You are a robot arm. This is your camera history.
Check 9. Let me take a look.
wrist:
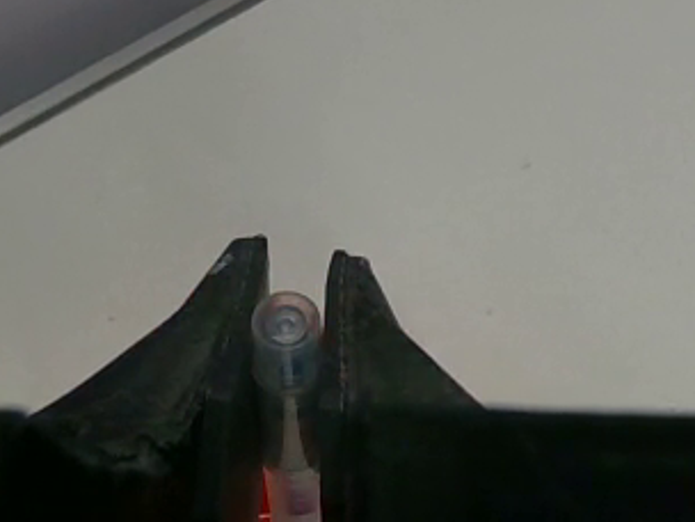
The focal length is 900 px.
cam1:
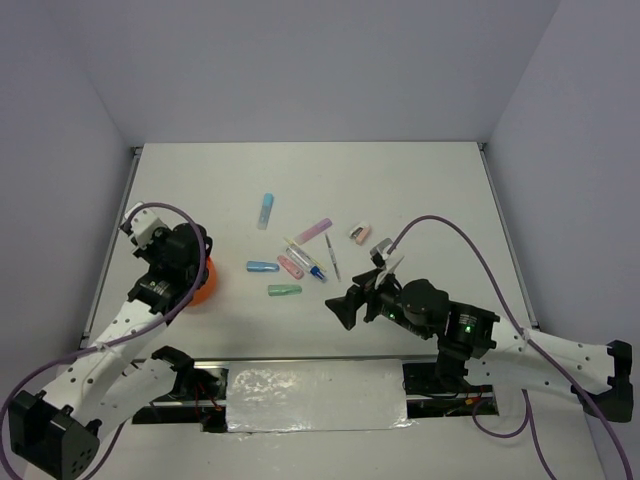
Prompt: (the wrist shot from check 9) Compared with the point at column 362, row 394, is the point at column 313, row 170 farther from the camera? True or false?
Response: True

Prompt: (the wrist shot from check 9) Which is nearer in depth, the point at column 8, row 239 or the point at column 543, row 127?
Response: The point at column 8, row 239

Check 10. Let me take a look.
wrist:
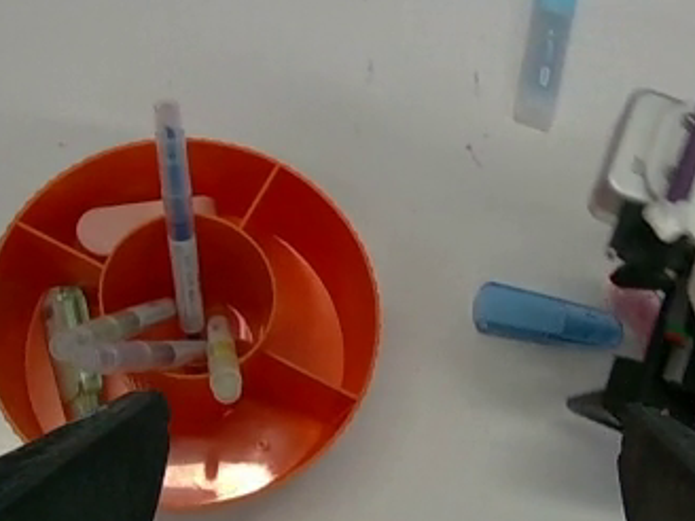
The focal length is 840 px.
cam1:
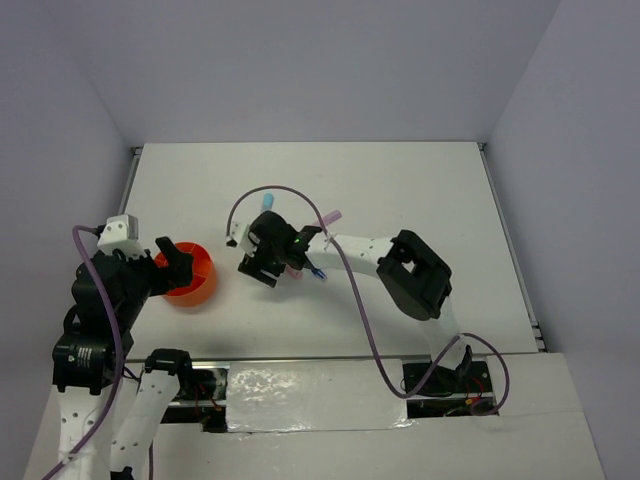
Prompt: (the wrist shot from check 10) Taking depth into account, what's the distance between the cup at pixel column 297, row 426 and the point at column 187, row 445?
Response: About 5.2cm

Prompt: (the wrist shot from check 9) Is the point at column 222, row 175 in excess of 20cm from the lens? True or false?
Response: True

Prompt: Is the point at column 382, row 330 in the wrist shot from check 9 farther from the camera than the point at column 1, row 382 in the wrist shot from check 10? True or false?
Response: False

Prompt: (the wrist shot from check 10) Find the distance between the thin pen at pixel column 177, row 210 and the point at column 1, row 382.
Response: About 9.0cm

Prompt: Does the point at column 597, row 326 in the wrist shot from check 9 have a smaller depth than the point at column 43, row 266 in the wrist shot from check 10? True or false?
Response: False

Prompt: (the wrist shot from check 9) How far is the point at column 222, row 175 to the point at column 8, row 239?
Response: About 9.7cm

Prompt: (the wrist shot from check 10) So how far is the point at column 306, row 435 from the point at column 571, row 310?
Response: About 16.4cm

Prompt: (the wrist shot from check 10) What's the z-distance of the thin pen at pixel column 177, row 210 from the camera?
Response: About 29.6cm

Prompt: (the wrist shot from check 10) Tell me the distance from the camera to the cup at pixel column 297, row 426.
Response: About 37.7cm

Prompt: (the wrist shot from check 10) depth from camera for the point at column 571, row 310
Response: About 44.3cm

